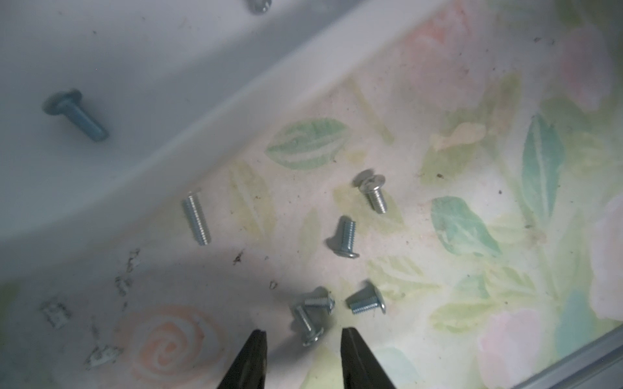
> What side-to-side motion aligns the claw with the screw at (373, 182)?
That's 31 mm right.
> Would a 45 mm advance of the TCP along its approach vector fall short of the screw at (373, 182)? (yes/no)
No.
